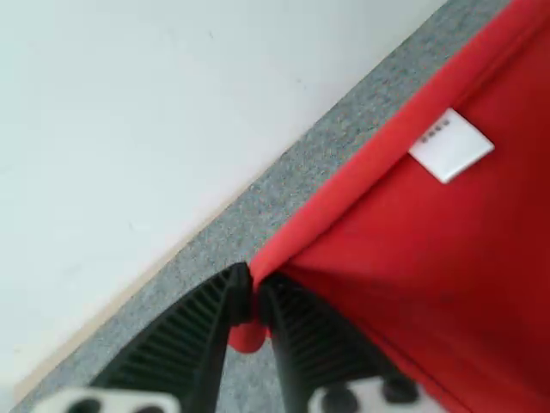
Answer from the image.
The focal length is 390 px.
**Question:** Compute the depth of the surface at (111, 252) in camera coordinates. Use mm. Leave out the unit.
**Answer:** 411

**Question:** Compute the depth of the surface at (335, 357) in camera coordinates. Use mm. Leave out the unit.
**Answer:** 89

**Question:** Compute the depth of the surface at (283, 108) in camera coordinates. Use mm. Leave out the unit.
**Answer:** 369

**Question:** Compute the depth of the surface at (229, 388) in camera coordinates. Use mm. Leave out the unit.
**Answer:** 302

